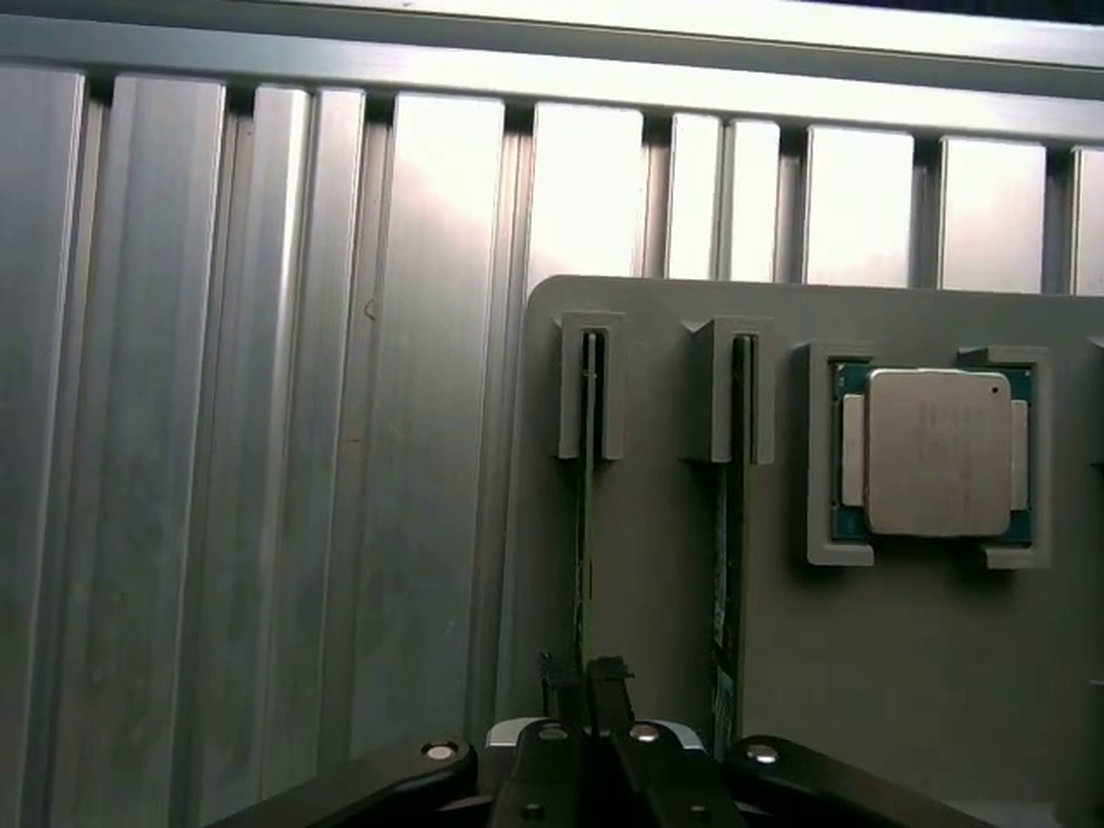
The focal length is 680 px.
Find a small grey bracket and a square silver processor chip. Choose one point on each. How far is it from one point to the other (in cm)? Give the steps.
Small grey bracket: at (715, 340), depth ≈ 16.0 cm
Square silver processor chip: at (937, 423), depth ≈ 16.8 cm
Gap in the image plane ≈ 6.1 cm
Depth gap = 16.8 − 16.0 = 0.8 cm
Distance = √(gap in the image plane² + depth gap²) = √(6.1² + 0.8²) = 6.2 cm
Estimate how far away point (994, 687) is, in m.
0.181
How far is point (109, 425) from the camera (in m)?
0.188
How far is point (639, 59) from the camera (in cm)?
19.5
